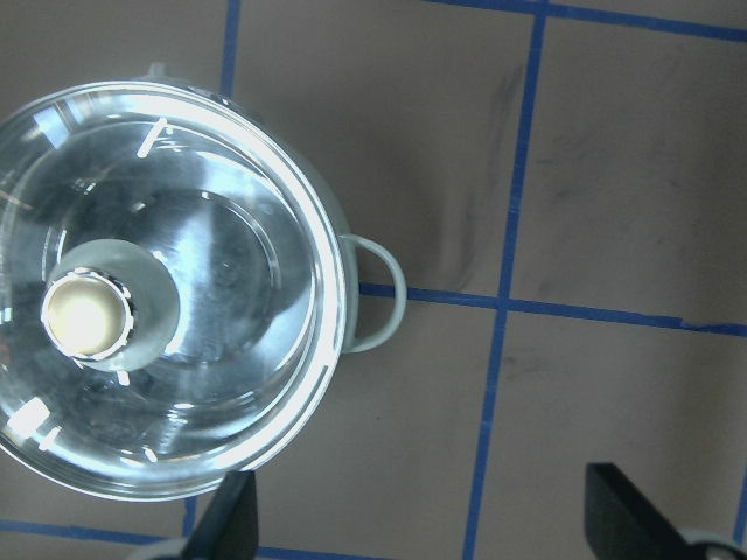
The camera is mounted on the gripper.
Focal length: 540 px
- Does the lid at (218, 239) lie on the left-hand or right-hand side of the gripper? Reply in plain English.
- That's left.
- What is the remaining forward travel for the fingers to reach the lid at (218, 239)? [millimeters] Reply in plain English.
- Something like 241 millimetres.
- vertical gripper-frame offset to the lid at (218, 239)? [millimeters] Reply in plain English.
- It's 66 millimetres up.
